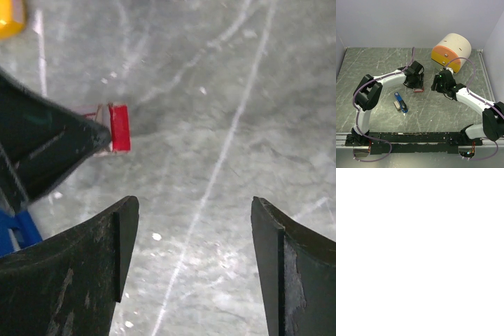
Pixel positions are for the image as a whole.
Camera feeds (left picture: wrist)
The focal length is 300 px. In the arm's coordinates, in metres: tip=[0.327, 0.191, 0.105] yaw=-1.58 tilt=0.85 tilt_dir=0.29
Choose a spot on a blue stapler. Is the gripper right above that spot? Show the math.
Blue stapler: at (1, 234)
Spot straight below the gripper: (238, 182)
Offset right in the picture ≈ -0.218 m
Offset up in the picture ≈ -0.054 m
Picture right, in the arm's axes = (cos(yaw), sin(yaw)) = (cos(-1.58), sin(-1.58)) = (-0.009, -1.000)
Picture up, in the arm's axes = (-sin(yaw), cos(yaw)) = (1.000, -0.009)
Move = offset right × picture right + offset up × picture up = -0.218 × (-0.009, -1.000) + (-0.054) × (1.000, -0.009) = (-0.052, 0.218) m
New position = tip + move = (0.327, 0.191) + (-0.052, 0.218) = (0.275, 0.409) m
Distance to move = √((-0.052)² + 0.218²) = 0.224 m
Lined up (within 0.02 m)? 0.224 ≥ 0.02, so no
